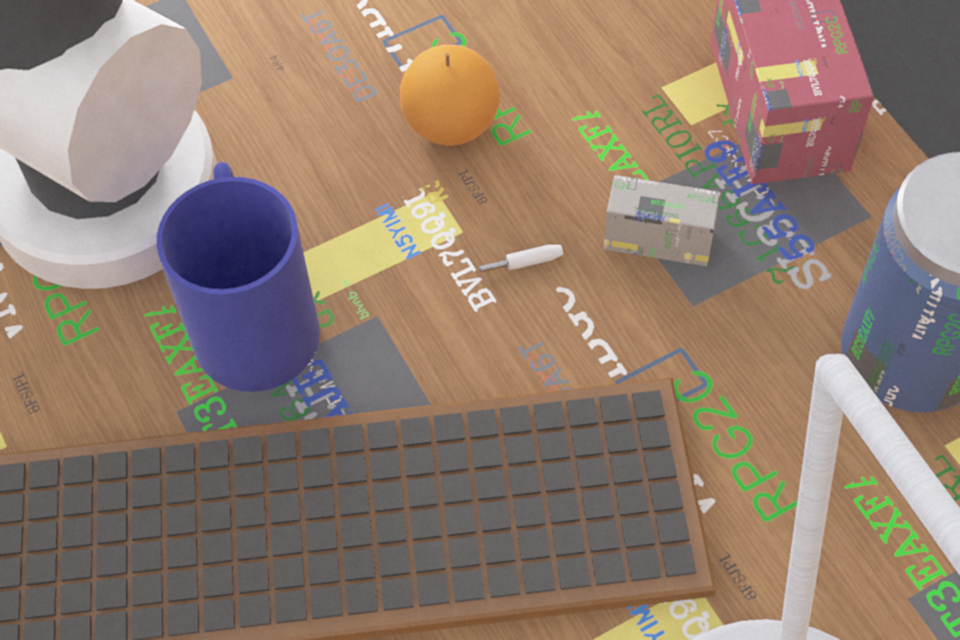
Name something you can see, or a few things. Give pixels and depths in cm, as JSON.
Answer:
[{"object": "plug", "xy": [526, 258], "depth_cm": 93.6}]

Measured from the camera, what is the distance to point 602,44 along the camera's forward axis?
1032 millimetres

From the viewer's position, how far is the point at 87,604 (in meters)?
0.820

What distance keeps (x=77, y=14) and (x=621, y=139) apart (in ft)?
1.180

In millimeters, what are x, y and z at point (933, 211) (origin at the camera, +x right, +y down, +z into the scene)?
(230, -55, 779)

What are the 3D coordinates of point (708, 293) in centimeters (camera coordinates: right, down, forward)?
(13.8, -1.6, 93.1)

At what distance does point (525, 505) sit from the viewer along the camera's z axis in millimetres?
844

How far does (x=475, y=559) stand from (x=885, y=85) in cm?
134.7

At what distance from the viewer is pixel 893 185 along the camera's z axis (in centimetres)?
96.8

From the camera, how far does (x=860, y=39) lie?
6.660ft

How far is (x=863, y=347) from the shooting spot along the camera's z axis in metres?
0.864

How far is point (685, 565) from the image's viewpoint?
0.824 metres

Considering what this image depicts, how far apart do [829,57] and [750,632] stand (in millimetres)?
350

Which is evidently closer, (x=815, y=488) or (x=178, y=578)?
(x=815, y=488)

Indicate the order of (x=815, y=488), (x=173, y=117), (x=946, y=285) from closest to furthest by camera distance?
1. (x=815, y=488)
2. (x=946, y=285)
3. (x=173, y=117)

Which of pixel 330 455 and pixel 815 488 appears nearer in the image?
pixel 815 488

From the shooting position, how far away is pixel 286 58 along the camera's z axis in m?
1.031

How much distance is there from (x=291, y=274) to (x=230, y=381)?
0.321 feet
